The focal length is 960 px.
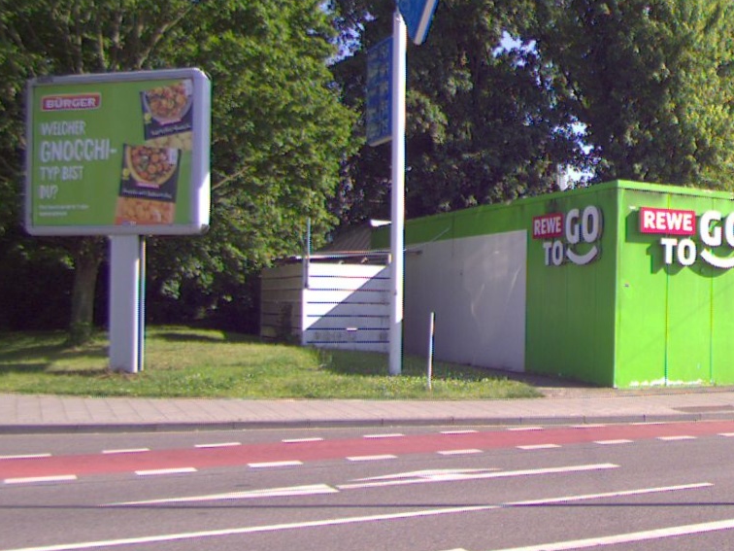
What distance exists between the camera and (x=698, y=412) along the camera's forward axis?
1420 centimetres

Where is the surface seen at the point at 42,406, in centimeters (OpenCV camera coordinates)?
(-448, 181, 1499)

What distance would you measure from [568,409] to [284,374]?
216 inches

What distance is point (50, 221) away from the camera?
19681 mm

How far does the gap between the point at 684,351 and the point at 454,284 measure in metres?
7.45

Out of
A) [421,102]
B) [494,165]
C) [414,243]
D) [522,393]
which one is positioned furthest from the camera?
[494,165]

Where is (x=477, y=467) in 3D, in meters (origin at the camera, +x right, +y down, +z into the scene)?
(1.05, 1.78, 9.15)

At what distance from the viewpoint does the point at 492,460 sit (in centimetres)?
960

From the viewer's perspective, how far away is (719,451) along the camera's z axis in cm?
968

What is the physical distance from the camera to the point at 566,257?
18.9 meters

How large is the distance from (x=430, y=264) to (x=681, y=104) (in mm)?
15215

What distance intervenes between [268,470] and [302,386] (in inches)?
279

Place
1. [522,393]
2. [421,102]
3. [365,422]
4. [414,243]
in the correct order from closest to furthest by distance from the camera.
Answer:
[365,422] → [522,393] → [414,243] → [421,102]

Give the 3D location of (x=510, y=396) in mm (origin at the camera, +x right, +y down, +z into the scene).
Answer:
(2309, 1879, 15436)

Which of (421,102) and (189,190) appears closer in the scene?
(189,190)

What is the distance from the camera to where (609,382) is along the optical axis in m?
17.0

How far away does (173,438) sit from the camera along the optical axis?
12.3 metres

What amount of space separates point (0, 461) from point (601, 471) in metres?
5.88

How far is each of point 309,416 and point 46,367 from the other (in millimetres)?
7072

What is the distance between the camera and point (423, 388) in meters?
16.3

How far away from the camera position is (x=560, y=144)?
36632 millimetres

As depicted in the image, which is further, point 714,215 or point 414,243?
point 414,243

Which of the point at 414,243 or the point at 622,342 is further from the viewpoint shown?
the point at 414,243
